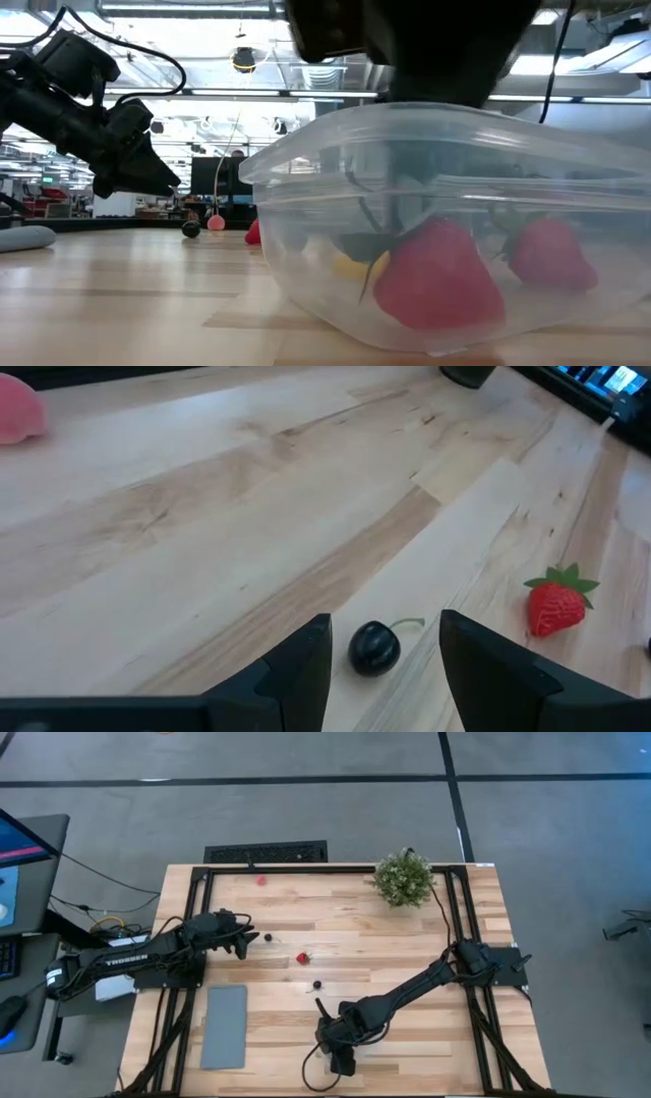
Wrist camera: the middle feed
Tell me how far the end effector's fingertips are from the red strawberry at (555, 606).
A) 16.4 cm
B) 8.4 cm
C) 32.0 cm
A
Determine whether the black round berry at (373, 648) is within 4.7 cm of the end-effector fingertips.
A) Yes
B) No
B
